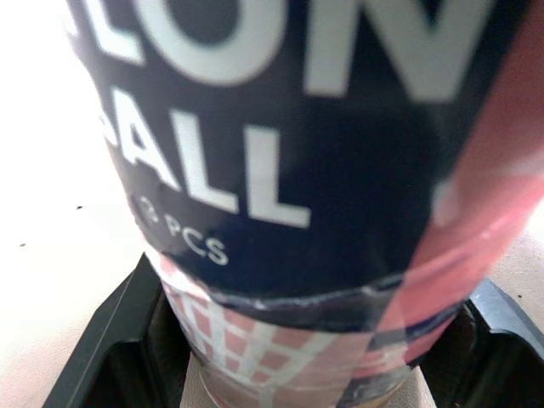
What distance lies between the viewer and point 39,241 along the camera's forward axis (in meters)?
0.105

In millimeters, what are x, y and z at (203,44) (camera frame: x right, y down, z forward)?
(-7, -16, 33)

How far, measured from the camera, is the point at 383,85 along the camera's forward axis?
32 millimetres

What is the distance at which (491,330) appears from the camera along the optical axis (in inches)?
2.31

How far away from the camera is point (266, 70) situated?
3.2 centimetres

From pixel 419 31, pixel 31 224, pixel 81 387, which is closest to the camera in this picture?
pixel 419 31

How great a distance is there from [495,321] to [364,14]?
2.30 inches

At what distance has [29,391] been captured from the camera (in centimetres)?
7.5

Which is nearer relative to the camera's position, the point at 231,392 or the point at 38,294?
the point at 231,392

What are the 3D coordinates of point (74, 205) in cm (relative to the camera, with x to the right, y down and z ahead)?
(-7.0, 0.1, 11.7)

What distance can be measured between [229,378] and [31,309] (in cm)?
6.3

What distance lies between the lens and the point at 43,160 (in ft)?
0.439

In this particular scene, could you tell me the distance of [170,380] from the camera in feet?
0.219

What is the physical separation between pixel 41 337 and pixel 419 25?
103mm

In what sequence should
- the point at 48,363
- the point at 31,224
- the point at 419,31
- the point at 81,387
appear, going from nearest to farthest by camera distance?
the point at 419,31 → the point at 81,387 → the point at 48,363 → the point at 31,224

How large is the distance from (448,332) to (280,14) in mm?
67

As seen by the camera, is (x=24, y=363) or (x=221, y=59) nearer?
(x=221, y=59)

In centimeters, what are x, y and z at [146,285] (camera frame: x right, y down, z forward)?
(-2.6, 1.6, 6.7)

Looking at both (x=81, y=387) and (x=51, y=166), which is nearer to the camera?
(x=81, y=387)

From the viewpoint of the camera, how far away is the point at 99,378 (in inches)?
2.12

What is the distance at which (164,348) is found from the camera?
0.065 meters

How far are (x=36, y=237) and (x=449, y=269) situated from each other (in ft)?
0.384
